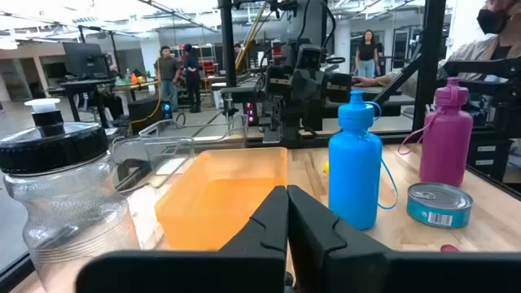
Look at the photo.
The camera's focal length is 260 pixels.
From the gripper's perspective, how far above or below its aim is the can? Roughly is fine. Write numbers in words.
Fifteen centimetres down
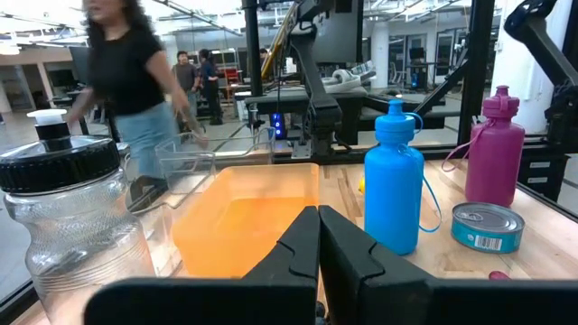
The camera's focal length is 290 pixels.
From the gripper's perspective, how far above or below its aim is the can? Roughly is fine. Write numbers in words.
Fifteen centimetres down
